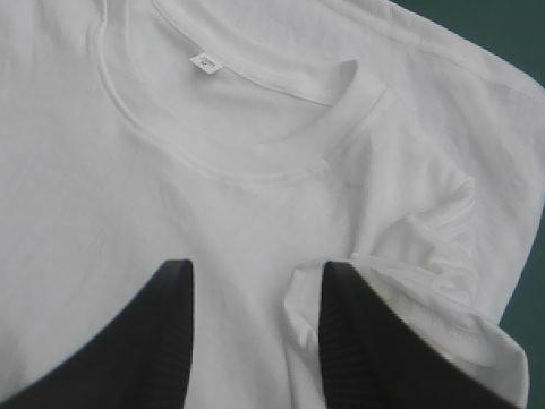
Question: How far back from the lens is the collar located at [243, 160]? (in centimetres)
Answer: 31.5

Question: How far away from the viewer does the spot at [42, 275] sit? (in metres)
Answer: 0.301

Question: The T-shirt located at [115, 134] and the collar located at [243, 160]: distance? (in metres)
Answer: 0.076

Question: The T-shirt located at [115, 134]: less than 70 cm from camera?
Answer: yes

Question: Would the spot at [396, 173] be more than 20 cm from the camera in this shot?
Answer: yes

